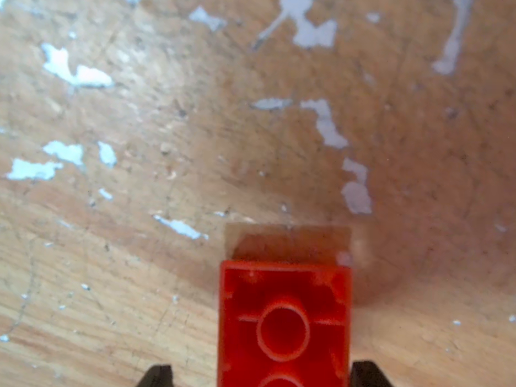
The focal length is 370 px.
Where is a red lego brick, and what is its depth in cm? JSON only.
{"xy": [282, 303], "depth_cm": 8.7}
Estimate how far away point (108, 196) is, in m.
0.094
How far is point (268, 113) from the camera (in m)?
0.079
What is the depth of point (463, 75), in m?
0.072
